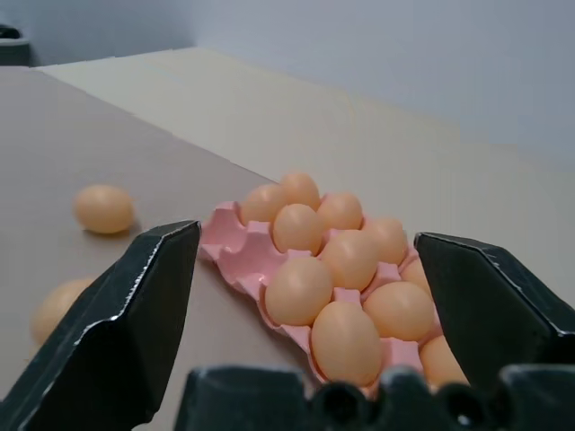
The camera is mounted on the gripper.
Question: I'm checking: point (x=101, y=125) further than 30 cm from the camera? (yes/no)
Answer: Yes.

